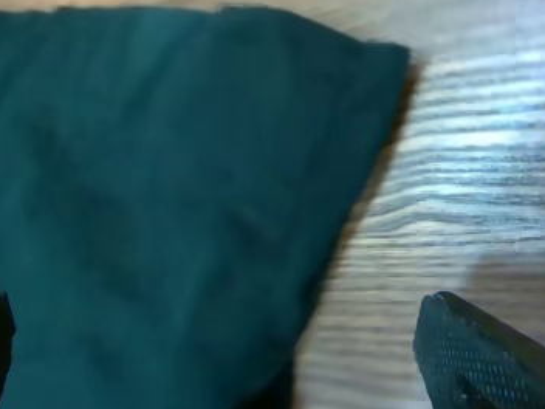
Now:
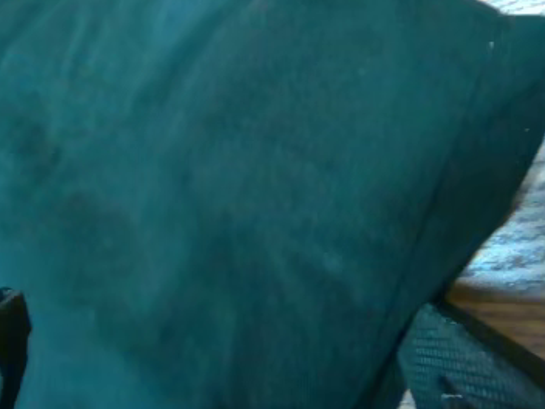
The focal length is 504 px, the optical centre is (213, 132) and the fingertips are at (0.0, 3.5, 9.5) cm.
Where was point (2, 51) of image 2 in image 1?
[19, 73]
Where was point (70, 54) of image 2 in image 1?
[71, 74]
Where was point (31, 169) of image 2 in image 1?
[47, 167]
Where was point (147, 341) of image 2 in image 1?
[143, 293]
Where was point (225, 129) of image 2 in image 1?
[185, 130]
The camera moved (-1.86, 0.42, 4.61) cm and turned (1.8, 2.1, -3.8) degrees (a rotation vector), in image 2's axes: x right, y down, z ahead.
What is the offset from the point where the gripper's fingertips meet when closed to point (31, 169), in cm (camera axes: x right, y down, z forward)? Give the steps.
In image 1: (47, 167)
Lens distortion: small
Corrected for the turn = (47, 167) rotated by (-1.8, -2.1, 3.8) degrees = (23, 172)
Shift in x = 23 − 31 = -8 px, too small to triangulate
Estimated depth ≈ 18.9 cm
Right of the camera = (x − centre x) × depth / focal length = (31 − 213) × 18.9 / 504 = -6.8 cm
Down from the camera = (y − centre y) × depth / focal length = (169 − 132) × 18.9 / 504 = 1.4 cm
From the fingertips = (right, down, depth) − fingertips = (-6.8, 1.4, 18.9) − (0.0, 3.5, 9.5) = (-6.8, -2.1, 9.4) cm
Between the fingers? no
